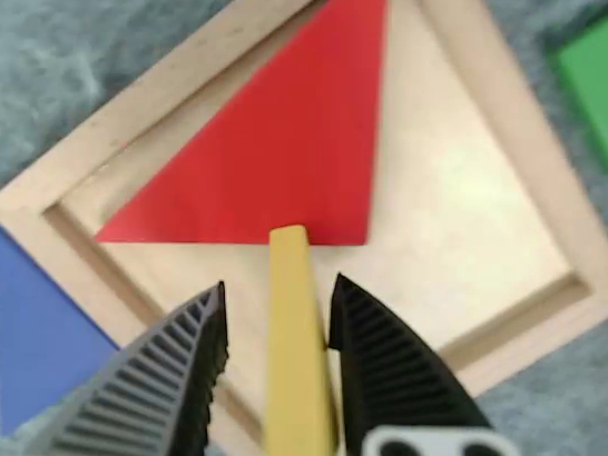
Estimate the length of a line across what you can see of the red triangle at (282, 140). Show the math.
True span ≈ 4.5 cm
Edge pixels: (236, 94), (368, 225)
Apparent span = √((368 − 236)² + (225 − 94)²) = 186 px
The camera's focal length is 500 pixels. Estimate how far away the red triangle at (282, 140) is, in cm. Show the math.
Distance from the camera = focal length × true span ÷ apparent span = 500 × 4.5 ÷ 186 = 12.1 cm
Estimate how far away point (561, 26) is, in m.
0.120
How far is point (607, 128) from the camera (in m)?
0.120
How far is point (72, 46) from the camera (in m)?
0.118
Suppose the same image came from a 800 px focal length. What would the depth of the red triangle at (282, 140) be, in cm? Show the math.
Distance from the camera = focal length × true span ÷ apparent span = 800 × 4.5 ÷ 186 = 19.4 cm
